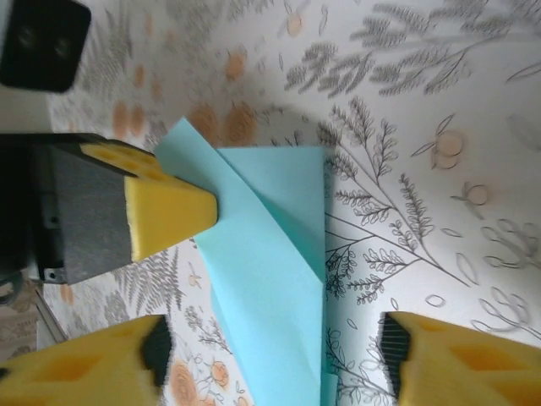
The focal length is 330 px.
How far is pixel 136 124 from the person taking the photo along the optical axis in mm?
302

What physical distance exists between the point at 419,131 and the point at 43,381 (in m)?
0.132

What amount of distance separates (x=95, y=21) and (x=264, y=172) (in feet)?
1.160

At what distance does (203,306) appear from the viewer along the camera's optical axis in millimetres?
232

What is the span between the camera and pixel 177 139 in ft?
0.493

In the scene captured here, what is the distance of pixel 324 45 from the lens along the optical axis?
154mm

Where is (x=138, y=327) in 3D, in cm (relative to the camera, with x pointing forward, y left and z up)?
(8.1, 3.3, -3.1)

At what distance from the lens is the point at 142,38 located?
28.8 cm

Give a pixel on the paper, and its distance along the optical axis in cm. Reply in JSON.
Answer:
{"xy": [270, 255], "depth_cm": 15.2}

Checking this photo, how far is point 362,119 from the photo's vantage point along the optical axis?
0.141 m

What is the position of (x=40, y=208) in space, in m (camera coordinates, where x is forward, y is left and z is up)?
(0.139, 0.099, -0.002)

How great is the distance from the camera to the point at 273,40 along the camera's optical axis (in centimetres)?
17.7

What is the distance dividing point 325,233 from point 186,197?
0.066 m

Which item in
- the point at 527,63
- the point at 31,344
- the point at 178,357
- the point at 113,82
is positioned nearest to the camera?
the point at 527,63

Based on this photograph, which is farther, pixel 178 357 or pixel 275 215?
pixel 178 357

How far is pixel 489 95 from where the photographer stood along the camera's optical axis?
108 millimetres

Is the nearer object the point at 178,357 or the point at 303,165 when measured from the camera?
the point at 303,165

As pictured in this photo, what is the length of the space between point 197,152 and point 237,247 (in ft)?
0.156
